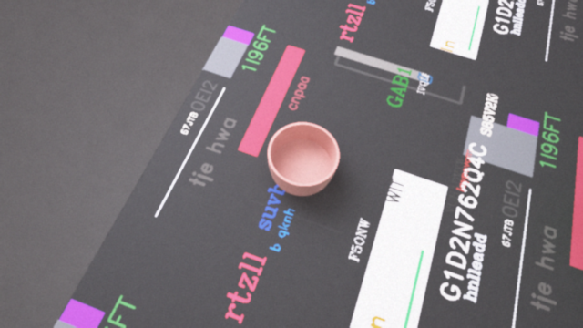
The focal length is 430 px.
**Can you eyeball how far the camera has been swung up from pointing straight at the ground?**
26°

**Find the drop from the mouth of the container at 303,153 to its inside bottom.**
2.0 centimetres

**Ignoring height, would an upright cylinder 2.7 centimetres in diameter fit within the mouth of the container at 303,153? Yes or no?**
Yes

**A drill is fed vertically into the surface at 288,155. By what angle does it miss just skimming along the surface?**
90°

